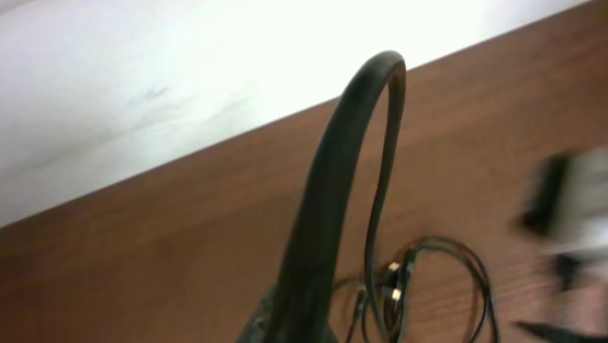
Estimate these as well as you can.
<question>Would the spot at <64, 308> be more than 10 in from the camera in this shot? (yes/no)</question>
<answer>yes</answer>
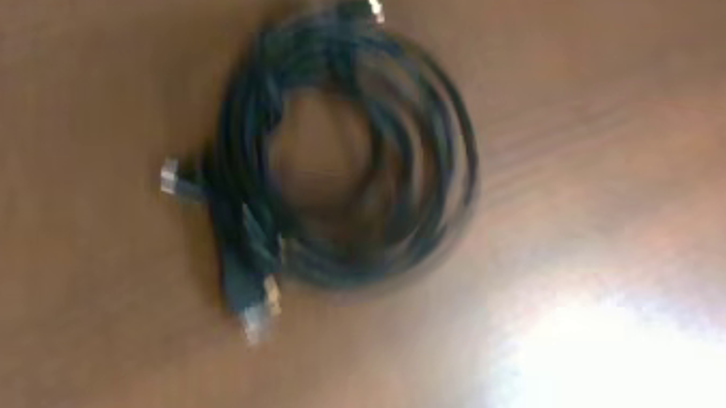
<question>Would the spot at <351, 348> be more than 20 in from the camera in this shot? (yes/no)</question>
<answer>no</answer>
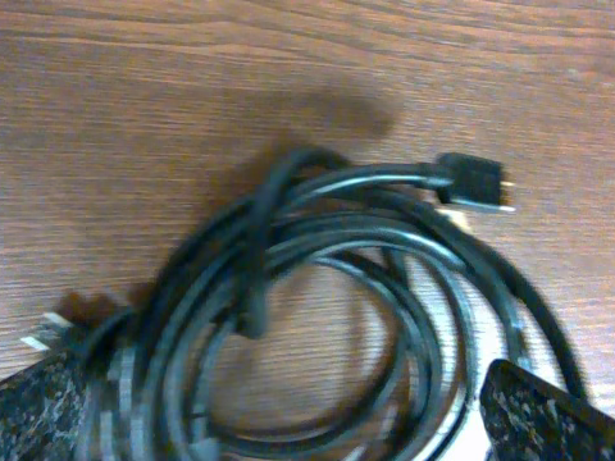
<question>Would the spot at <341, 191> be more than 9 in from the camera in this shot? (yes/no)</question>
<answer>no</answer>
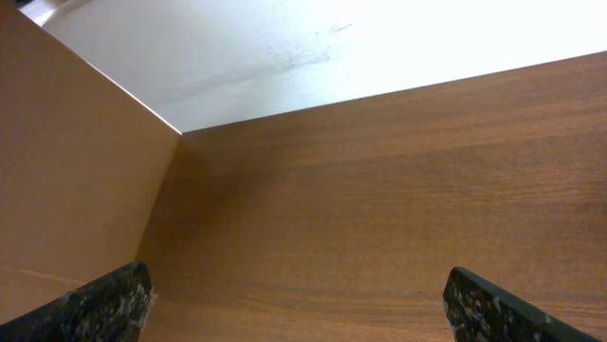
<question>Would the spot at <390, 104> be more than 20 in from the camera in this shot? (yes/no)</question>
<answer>yes</answer>
